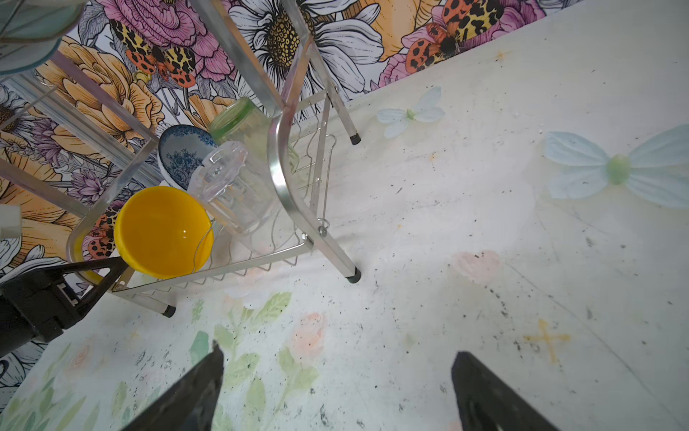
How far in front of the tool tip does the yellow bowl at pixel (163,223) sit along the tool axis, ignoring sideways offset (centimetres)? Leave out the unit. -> 24.4
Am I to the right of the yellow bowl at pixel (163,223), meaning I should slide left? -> yes
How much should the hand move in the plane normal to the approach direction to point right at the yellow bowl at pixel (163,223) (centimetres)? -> left 23.8, then down 5.8
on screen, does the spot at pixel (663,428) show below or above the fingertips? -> below
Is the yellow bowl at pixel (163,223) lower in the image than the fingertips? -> no
